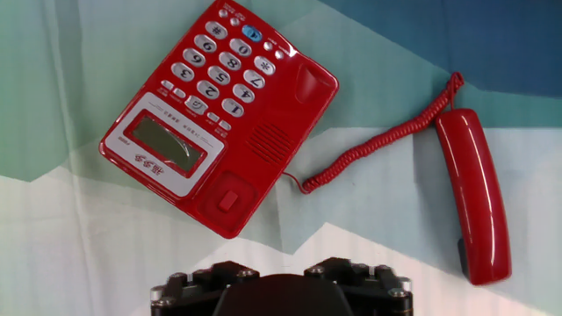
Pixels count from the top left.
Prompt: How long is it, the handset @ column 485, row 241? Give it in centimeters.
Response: about 18.8 cm

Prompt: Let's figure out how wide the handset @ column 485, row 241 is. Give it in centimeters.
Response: about 4.5 cm

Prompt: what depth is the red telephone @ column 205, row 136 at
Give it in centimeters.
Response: about 38.1 cm

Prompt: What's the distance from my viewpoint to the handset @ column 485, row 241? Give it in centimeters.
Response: about 42.3 cm

